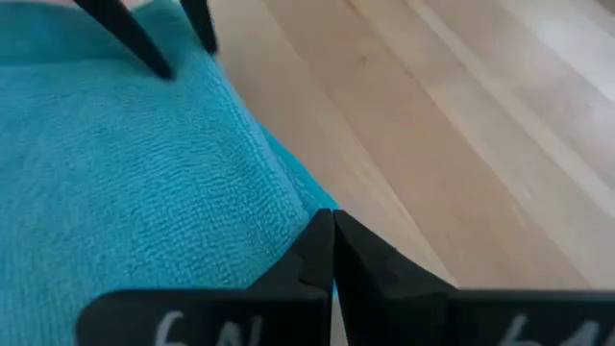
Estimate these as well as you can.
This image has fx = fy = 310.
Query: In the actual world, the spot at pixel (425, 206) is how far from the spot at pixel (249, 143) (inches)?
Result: Just about 3.1 in.
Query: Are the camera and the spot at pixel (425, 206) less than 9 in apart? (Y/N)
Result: Y
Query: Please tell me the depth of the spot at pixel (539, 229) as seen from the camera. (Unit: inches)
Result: 5.1 in, roughly.
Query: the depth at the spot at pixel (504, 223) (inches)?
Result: I'd say 5.1 in.
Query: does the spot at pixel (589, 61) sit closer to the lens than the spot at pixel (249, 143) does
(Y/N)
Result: N
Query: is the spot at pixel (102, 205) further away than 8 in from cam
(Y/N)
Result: N
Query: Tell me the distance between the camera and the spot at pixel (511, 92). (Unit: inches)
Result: Its depth is about 6.5 in.
